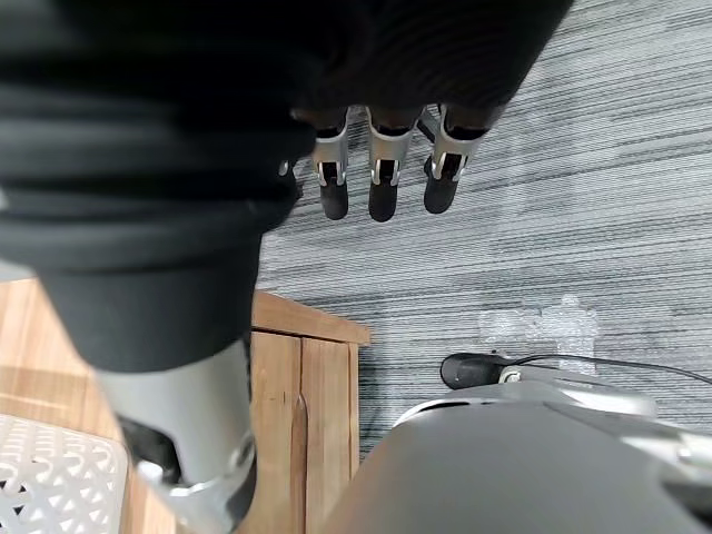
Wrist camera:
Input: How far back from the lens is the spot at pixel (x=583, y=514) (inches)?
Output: Depth: 3.2 in.
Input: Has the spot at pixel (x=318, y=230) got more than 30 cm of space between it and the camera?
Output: yep
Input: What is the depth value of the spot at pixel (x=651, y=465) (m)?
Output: 0.102 m or so.
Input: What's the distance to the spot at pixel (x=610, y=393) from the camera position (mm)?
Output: Estimated at 226 mm.
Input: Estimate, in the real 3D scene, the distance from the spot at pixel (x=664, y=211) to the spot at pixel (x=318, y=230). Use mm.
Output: approx 630 mm
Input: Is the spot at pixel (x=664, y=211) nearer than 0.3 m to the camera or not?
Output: nope
